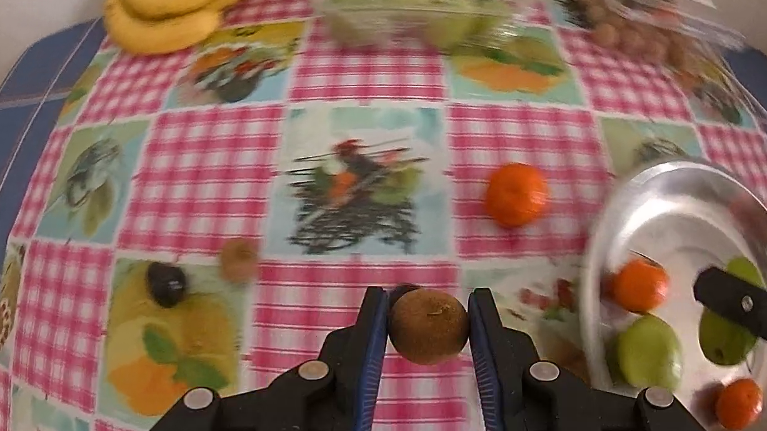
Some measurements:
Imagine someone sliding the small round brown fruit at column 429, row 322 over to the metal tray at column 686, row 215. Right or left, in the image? right
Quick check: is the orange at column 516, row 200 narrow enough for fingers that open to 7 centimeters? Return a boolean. true
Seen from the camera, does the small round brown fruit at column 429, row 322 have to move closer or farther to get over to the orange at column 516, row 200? farther
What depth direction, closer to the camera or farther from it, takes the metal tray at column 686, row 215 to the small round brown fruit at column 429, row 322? closer
